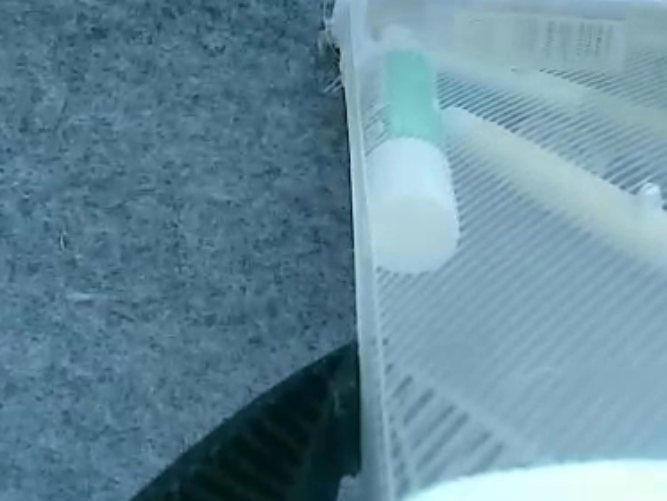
Query: Distance between point (167,399) and point (15,342) please
Give it in cm. Digits only.
Result: 5.4
Query: How far does the camera sit from point (131,457), in cm? Digits only.
Result: 29.6
Query: Check whether the distance from the camera to point (106,58) exceeds 20 centimeters. Write 1 for yes and 0 for no.
Result: 1
